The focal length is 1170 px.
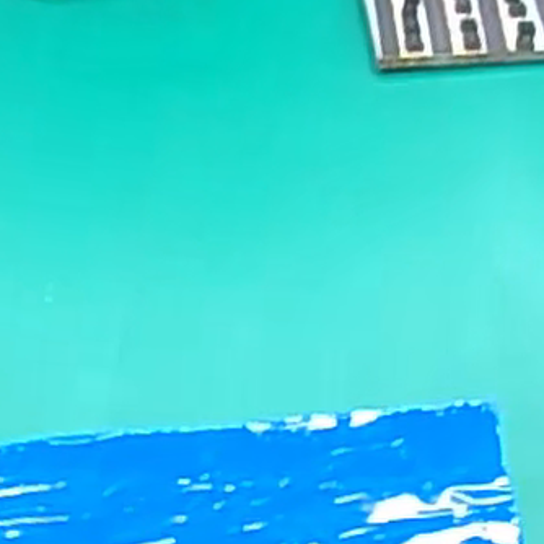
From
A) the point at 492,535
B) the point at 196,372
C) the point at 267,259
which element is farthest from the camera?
the point at 267,259

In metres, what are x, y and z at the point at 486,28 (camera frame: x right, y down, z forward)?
(0.111, -0.125, 0.621)

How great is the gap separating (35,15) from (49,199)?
15.3 cm

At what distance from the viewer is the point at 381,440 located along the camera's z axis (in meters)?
0.43

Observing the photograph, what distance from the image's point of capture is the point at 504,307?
48.1 centimetres

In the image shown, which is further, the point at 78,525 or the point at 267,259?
the point at 267,259

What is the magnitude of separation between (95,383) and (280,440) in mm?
79

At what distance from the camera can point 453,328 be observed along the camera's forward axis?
47.4 centimetres

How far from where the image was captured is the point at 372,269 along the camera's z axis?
1.651 ft

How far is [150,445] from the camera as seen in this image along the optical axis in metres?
0.43

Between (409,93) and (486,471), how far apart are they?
0.770 ft

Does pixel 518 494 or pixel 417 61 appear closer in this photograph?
pixel 518 494

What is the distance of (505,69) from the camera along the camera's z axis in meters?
0.60

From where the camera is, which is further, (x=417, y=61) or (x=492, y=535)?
(x=417, y=61)

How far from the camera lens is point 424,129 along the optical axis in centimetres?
56.8

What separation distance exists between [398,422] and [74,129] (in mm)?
240

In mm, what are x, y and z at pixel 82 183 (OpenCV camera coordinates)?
(-87, -40, 555)

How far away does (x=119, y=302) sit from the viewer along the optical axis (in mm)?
491

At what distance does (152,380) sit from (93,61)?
227 millimetres

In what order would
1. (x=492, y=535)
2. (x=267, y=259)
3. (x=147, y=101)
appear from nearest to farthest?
(x=492, y=535) → (x=267, y=259) → (x=147, y=101)

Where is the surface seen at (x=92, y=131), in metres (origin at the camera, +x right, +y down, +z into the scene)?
(-0.086, -0.066, 0.581)

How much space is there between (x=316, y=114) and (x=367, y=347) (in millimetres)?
155

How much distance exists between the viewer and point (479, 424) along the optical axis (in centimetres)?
43.2
